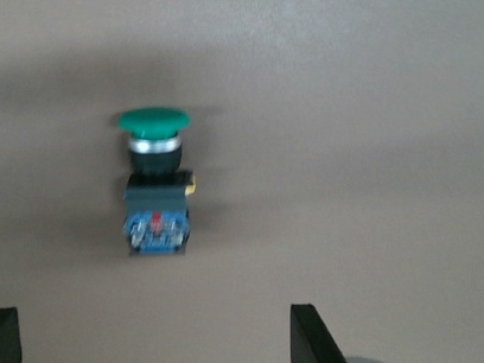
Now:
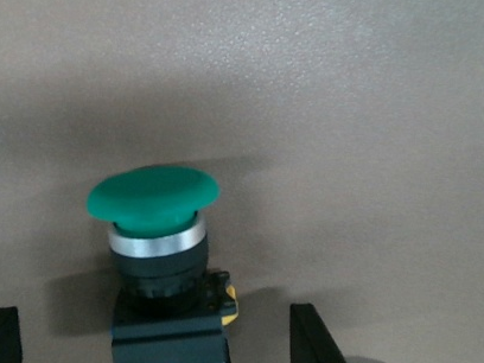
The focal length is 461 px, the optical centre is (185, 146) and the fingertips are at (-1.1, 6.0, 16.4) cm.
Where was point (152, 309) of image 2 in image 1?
[148, 180]
